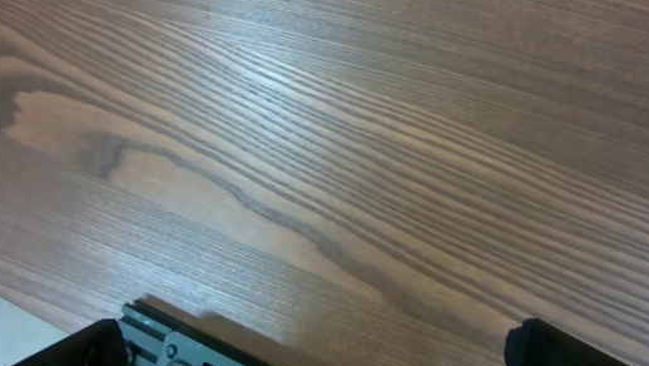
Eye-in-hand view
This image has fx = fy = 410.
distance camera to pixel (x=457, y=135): 312 millimeters
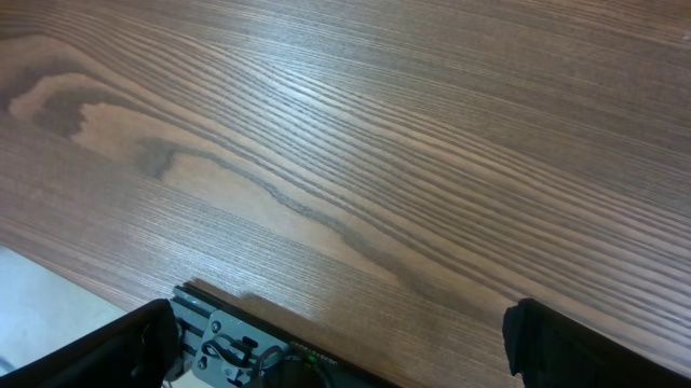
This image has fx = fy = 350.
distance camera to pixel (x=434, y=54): 317 millimeters
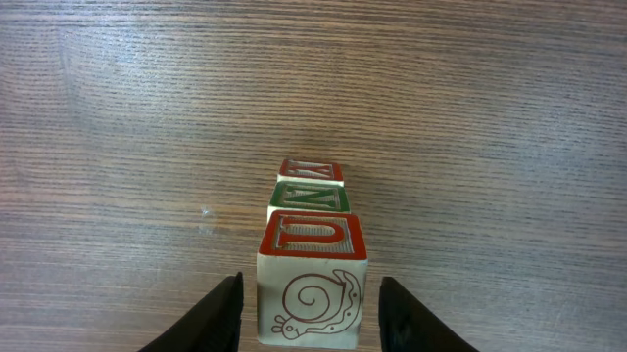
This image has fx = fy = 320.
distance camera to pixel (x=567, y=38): 152 millimeters
